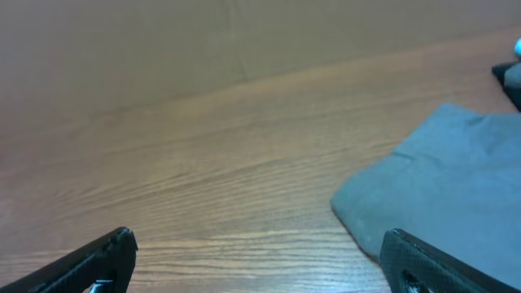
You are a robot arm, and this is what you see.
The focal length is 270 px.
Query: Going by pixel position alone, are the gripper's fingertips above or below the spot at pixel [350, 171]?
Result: The gripper's fingertips appear below the spot at pixel [350, 171] in the image.
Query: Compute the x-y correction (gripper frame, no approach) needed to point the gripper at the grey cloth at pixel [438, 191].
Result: Go 21.1 cm right and 10.6 cm down.
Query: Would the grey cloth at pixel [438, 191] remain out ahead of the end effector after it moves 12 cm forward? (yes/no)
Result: Yes
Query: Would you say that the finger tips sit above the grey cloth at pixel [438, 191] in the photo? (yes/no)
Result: No.
